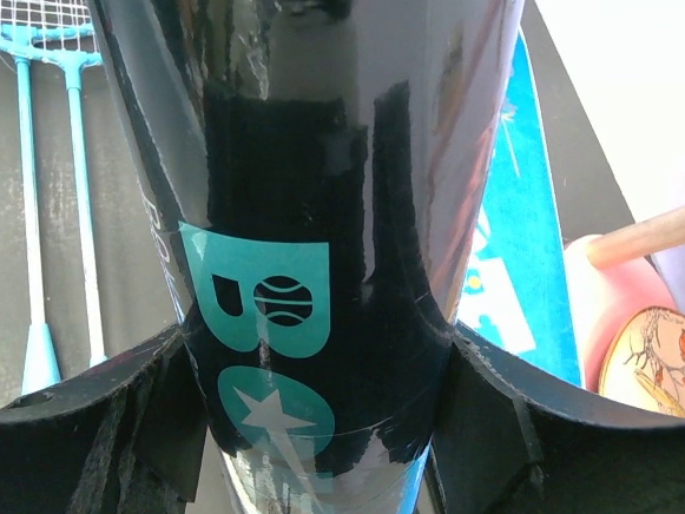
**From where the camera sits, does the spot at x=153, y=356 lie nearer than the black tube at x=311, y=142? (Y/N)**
N.

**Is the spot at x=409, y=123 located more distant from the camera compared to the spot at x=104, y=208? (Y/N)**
N.

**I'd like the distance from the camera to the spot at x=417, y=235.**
7.7 centimetres.

